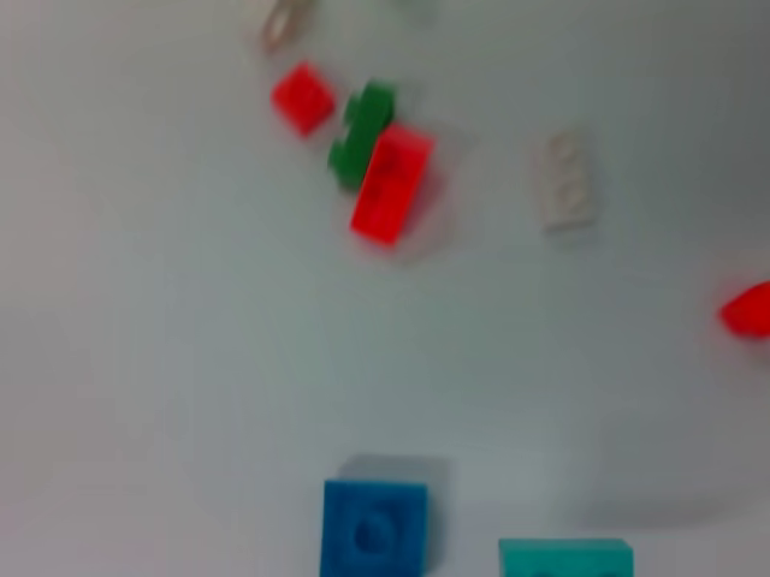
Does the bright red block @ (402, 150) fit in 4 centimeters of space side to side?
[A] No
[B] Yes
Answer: [B]
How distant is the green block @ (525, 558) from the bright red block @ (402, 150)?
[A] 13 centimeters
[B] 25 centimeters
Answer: [A]
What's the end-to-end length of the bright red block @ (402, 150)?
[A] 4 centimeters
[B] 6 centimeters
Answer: [A]
